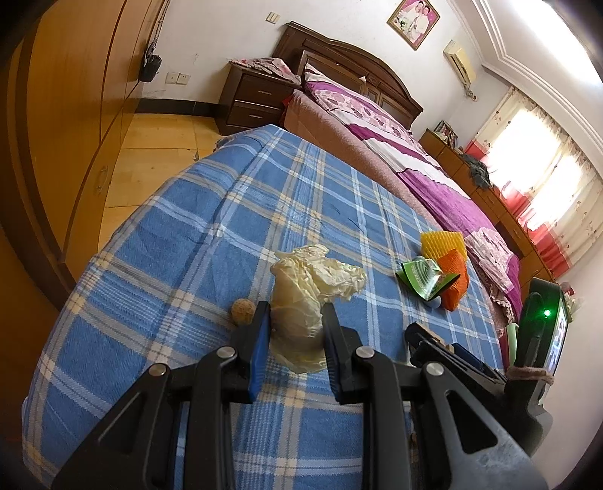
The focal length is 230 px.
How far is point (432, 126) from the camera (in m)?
2.76
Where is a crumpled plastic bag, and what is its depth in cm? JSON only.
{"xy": [313, 298], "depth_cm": 10.9}
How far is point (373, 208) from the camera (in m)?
0.34
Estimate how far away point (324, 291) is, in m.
0.11
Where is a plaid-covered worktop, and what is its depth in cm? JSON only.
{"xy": [181, 241], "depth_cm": 15.5}
